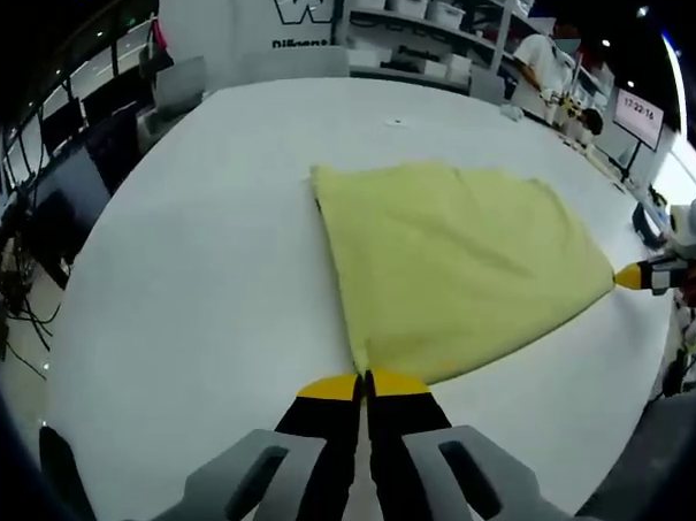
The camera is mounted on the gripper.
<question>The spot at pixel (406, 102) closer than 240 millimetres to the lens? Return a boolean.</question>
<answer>false</answer>
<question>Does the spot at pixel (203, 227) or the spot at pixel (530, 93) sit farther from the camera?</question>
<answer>the spot at pixel (530, 93)</answer>
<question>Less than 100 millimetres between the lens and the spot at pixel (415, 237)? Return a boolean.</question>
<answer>false</answer>
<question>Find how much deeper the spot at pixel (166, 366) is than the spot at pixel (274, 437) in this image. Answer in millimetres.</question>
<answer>about 56 millimetres</answer>
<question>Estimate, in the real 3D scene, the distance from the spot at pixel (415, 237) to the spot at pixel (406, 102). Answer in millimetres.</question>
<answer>about 527 millimetres</answer>
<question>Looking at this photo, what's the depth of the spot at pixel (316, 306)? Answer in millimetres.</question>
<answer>about 153 millimetres</answer>
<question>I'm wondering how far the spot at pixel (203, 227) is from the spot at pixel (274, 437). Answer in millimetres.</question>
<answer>about 193 millimetres</answer>
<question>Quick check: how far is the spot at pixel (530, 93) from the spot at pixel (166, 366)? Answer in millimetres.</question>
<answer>about 1853 millimetres</answer>
